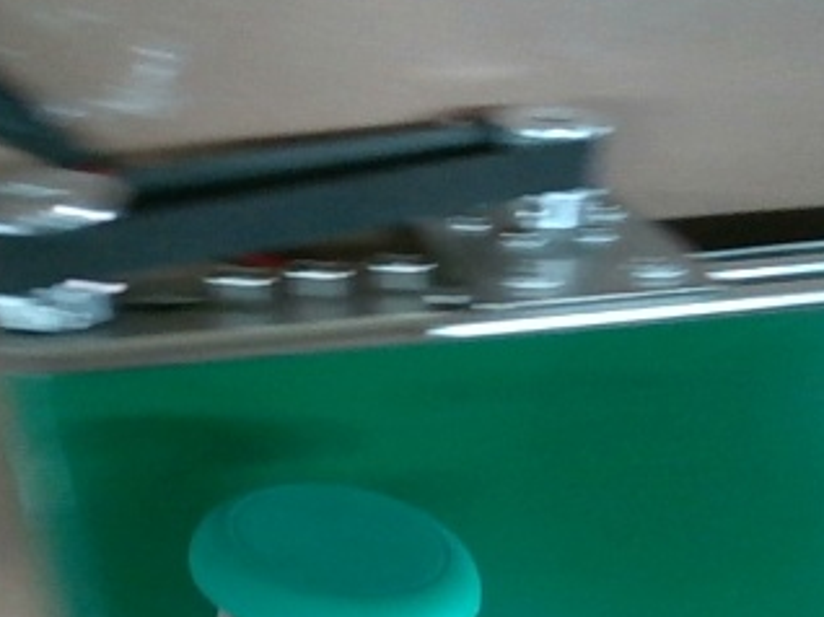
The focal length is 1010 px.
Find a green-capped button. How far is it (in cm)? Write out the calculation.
Location: (340, 571)
Opposite edges: (193, 572), (475, 572)
Size in pixels = 475 - 193 = 282 px
True size ~ 4.1 cm
Depth = focal length * true size / size in pixels = 1010 * 4.1 / 282 = 14.7 cm
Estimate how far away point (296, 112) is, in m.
0.223
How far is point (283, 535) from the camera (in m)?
0.151
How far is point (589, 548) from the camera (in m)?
0.205
